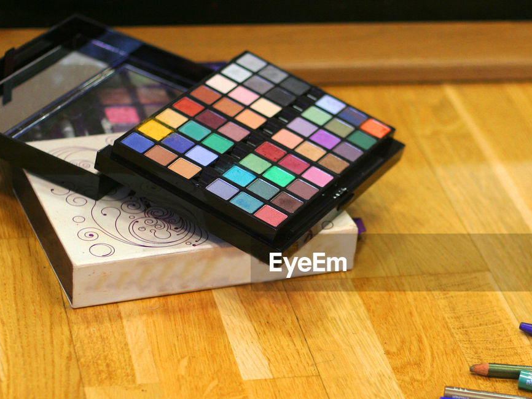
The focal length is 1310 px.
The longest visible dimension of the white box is 21.9 centimetres.
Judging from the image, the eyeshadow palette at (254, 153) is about 20.8 centimetres long.
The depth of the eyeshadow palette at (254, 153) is 90.1 centimetres.
